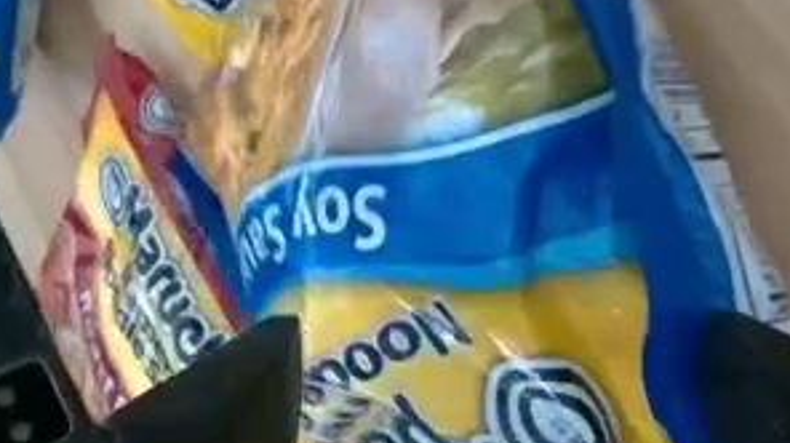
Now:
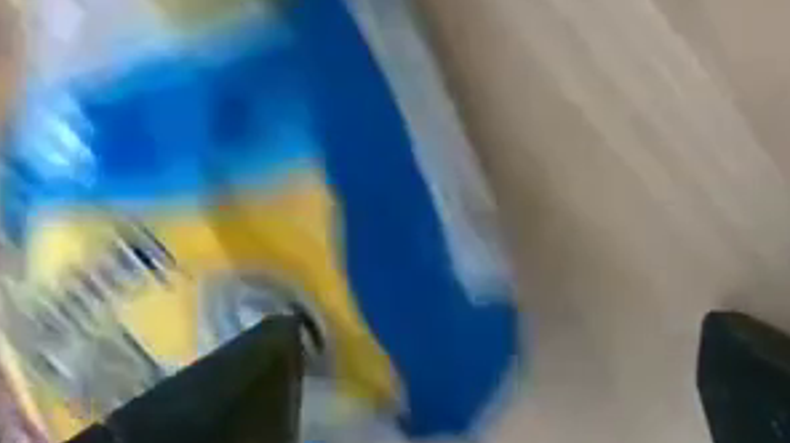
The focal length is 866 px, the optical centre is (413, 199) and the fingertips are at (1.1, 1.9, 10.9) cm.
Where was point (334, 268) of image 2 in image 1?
[634, 361]
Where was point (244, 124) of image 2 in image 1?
[557, 202]
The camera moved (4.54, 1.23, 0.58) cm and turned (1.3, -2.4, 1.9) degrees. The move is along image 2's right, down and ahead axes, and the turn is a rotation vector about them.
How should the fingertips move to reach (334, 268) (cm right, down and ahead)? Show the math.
Same point in image 1: (634, 361)
Lens distortion: small
Corrected for the turn = (634, 361) rotated by (-1.3, 2.4, -1.9) degrees = (680, 375)
Parallax in x = 680 - 334 = 346 px
Pixels from centre = 680 - 413 = 267 px
Depth = (focal length * move right - pixels from centre * move ahead) / parallax = (866 * 4.54 - 267 * 0.58) / 346 = (3931.64 - 154.86) / 346 = 3776.78 / 346 = 10.9 cm
Right of the camera = (x - centre x) * depth / focal length = (334 - 413) * 10.9 / 866 = -1.0 cm
Down from the camera = (y - centre y) * depth / focal length = (268 - 199) * 10.9 / 866 = 0.9 cm
From the fingertips = (right, down, depth) - fingertips = (-1.0, 0.9, 10.9) - (1.1, 1.9, 10.9) = (-2.1, -1.0, 0.0) cm
Between the fingers? maybe
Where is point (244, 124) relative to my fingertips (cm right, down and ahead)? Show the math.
Same point in image 1: (557, 202)
Lens distortion: small
Corrected for the turn = (557, 202) rotated by (-1.3, 2.4, -1.9) degrees = (595, 216)
Parallax in x = 595 - 244 = 351 px
Pixels from centre = 595 - 413 = 182 px
Depth = (focal length * move right - pixels from centre * move ahead) / parallax = (866 * 4.54 - 182 * 0.58) / 351 = (3931.64 - 105.56) / 351 = 3826.08 / 351 = 10.9 cm
Right of the camera = (x - centre x) * depth / focal length = (244 - 413) * 10.9 / 866 = -2.1 cm
Down from the camera = (y - centre y) * depth / focal length = (124 - 199) * 10.9 / 866 = -0.9 cm
From the fingertips = (right, down, depth) - fingertips = (-2.1, -0.9, 10.9) - (1.1, 1.9, 10.9) = (-3.2, -2.8, 0.0) cm
Between the fingers? no
